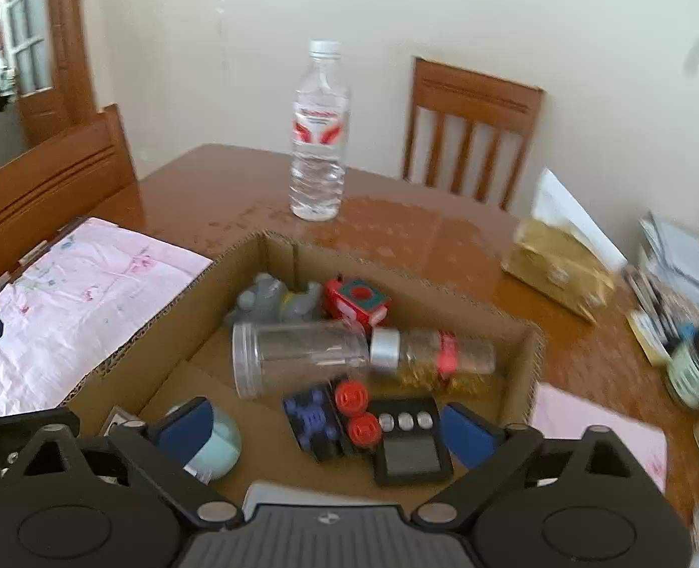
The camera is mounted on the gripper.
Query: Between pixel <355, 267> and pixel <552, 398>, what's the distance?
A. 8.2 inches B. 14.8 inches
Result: A.
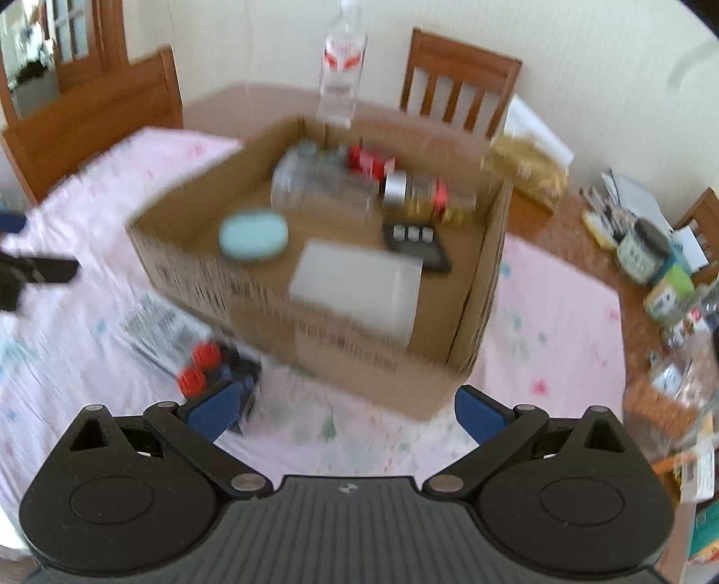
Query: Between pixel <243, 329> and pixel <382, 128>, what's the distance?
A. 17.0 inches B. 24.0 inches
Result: A.
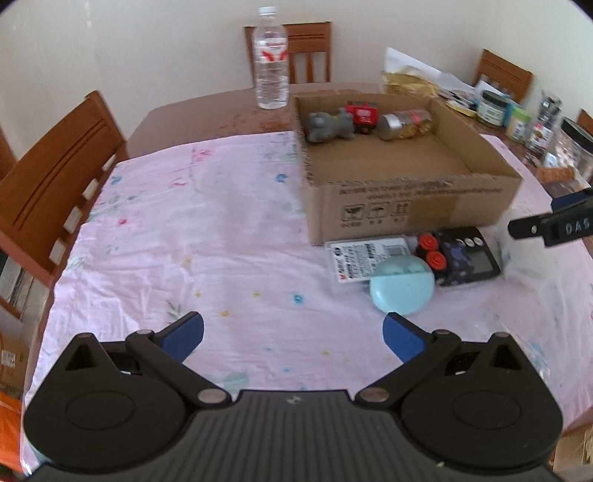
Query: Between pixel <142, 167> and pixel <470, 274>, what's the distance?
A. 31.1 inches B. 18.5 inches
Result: B.
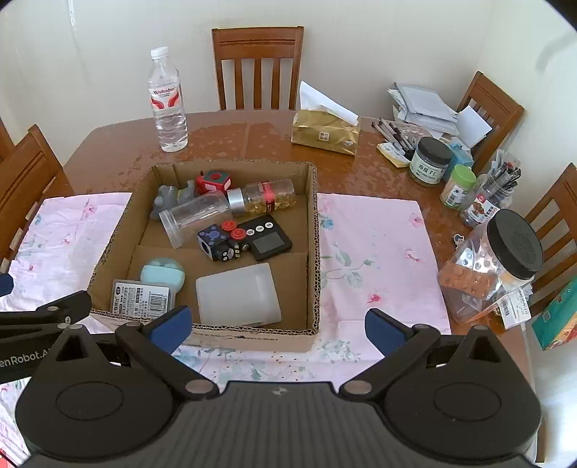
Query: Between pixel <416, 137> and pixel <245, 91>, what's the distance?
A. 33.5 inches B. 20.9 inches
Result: A.
